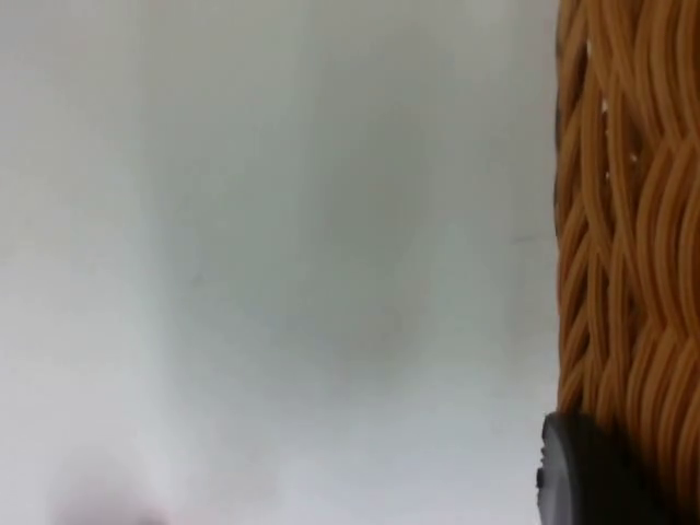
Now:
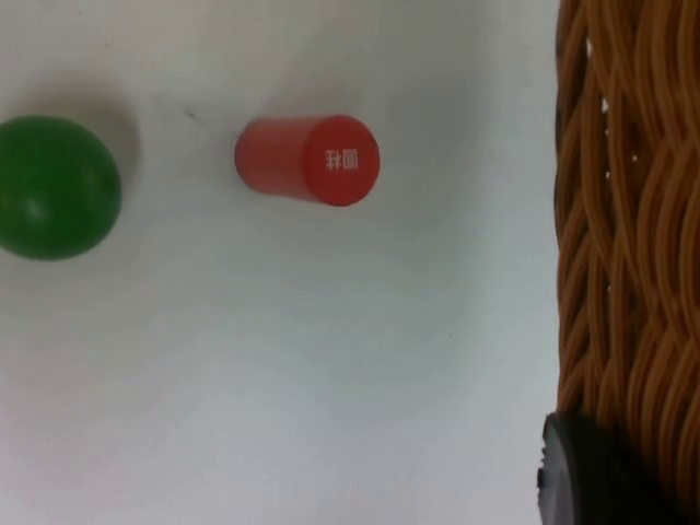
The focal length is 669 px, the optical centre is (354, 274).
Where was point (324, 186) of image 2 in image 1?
out of view
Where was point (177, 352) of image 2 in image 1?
out of view
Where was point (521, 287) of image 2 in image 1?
out of view
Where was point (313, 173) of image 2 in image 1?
out of view
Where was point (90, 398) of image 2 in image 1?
out of view
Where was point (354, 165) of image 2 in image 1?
out of view
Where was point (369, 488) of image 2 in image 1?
out of view
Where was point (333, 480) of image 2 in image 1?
out of view
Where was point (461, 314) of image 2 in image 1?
out of view
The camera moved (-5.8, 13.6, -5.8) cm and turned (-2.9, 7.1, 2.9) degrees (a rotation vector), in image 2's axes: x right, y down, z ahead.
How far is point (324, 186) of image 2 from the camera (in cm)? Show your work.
In image 1: out of view, so can't triangulate
Estimated depth ≈ 21.7 cm
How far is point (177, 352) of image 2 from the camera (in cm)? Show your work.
In image 1: out of view, so can't triangulate
Estimated depth ≈ 26.2 cm
